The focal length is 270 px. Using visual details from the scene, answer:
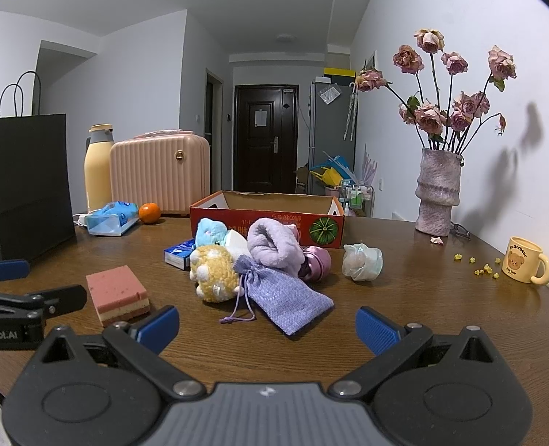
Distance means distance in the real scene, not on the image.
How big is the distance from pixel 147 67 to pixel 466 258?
3.484 meters

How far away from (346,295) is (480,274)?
33.0 centimetres

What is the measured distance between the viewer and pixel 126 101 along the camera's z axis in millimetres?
2748

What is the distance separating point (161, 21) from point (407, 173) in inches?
127.00

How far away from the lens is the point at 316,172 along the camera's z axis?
10.349 ft

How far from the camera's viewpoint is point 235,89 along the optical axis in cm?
478.4

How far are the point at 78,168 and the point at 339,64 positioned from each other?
13.158 feet

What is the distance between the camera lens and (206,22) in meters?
2.892

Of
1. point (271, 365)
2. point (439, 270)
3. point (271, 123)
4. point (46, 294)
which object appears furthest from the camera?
point (271, 123)

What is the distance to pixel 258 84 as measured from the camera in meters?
4.699

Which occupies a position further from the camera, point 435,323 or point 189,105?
point 189,105

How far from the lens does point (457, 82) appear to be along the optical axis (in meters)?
0.800

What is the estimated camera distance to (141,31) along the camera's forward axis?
8.178 feet

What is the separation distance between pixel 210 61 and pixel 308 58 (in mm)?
1760

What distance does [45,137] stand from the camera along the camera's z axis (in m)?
0.454

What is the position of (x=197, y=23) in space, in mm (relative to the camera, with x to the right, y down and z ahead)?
(-982, -2646, 2755)

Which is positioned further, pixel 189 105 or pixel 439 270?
pixel 189 105

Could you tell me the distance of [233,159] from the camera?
516.3 centimetres

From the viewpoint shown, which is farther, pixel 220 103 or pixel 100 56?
pixel 220 103

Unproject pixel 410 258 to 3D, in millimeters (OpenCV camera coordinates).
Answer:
(289, 71, 523)

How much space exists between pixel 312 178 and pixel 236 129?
2467 mm

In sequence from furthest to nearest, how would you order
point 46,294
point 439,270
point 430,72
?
point 430,72, point 439,270, point 46,294

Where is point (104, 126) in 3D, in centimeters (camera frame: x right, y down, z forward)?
(-57.8, -34.4, 76.0)
